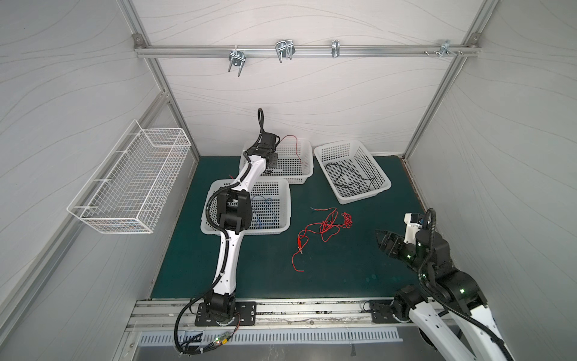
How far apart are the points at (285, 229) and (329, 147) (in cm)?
53.0
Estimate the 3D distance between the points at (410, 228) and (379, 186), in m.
0.427
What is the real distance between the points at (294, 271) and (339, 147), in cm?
66.8
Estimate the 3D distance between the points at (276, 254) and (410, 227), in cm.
50.0
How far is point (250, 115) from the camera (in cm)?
107.0
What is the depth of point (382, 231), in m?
0.692
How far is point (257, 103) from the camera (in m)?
1.012
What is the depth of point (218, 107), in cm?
103.6
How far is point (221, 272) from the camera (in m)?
0.646
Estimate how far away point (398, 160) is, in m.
1.245
